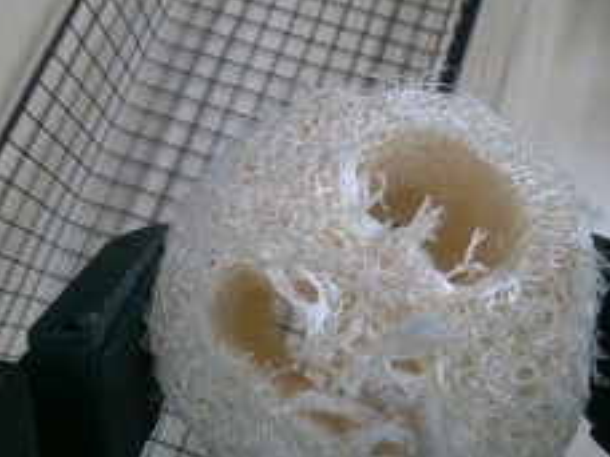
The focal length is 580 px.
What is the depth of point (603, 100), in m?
0.293
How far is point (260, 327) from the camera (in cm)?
7.5
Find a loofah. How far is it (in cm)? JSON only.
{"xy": [375, 292], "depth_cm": 7.2}
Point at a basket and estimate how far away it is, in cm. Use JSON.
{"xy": [247, 6], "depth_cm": 30.9}
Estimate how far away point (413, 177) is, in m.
0.082
